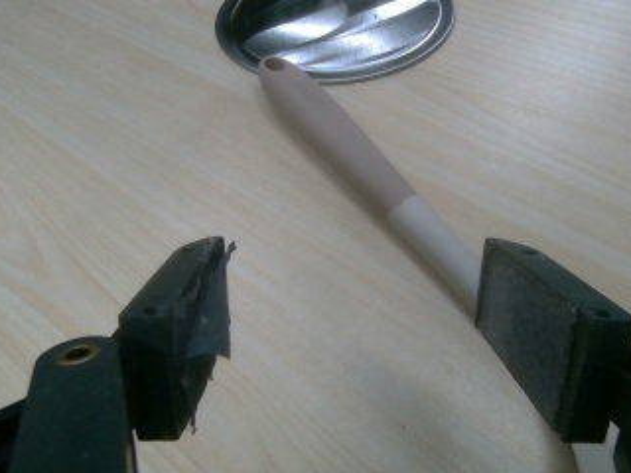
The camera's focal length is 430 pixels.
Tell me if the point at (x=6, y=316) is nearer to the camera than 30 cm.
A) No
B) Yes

B) Yes

